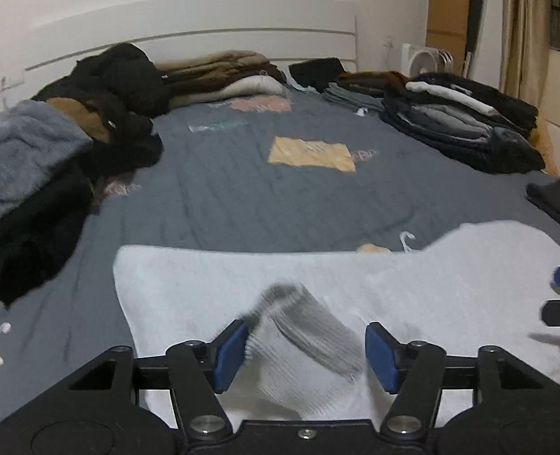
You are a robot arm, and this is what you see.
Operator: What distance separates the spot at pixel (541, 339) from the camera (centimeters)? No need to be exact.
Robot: 20 centimeters.
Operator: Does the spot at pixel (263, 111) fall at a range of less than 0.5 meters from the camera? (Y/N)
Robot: N.
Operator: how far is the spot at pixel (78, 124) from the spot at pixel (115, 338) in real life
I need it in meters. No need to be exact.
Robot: 0.43 meters.
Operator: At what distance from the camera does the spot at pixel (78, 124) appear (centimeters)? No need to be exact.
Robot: 52 centimeters.
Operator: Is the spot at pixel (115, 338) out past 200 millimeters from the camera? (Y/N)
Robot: Y.
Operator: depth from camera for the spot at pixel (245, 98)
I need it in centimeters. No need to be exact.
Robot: 130 centimeters.
